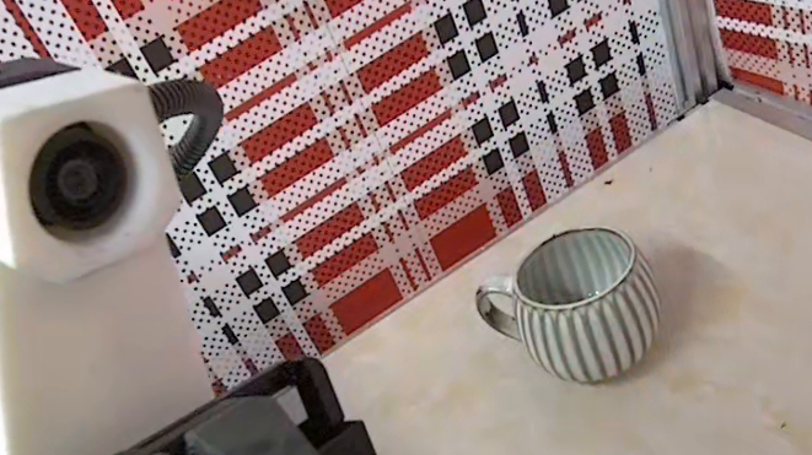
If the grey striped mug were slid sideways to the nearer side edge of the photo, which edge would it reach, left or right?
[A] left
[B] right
B
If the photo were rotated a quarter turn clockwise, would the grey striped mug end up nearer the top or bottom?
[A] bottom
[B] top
A
